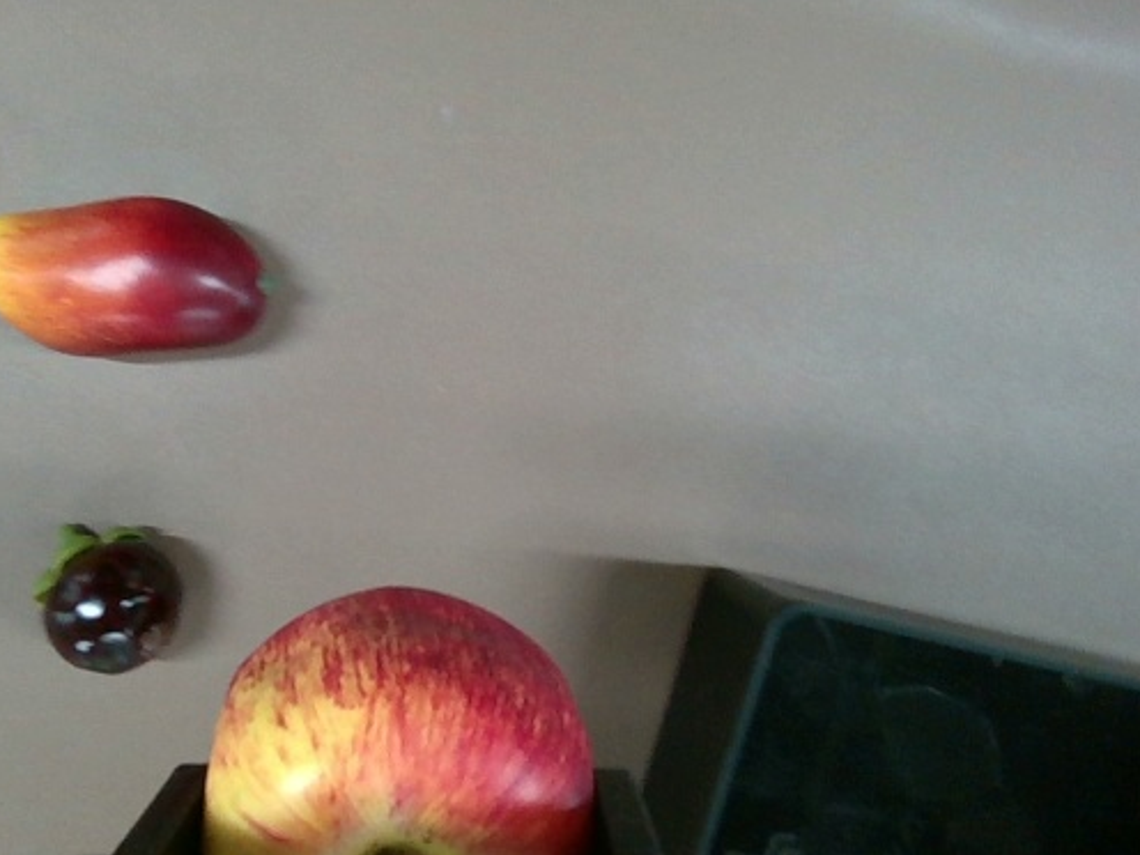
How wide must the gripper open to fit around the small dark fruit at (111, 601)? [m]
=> 0.060 metres
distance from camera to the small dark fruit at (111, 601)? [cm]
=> 38.0 centimetres
